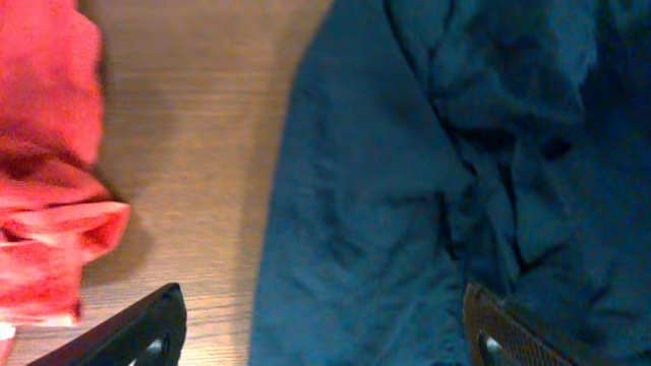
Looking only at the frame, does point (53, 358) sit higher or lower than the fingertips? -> lower
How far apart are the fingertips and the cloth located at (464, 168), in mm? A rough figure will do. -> 196 millimeters
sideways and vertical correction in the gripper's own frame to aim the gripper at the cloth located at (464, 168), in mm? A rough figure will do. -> 106 millimeters right / 29 millimeters down
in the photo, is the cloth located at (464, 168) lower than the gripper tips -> no
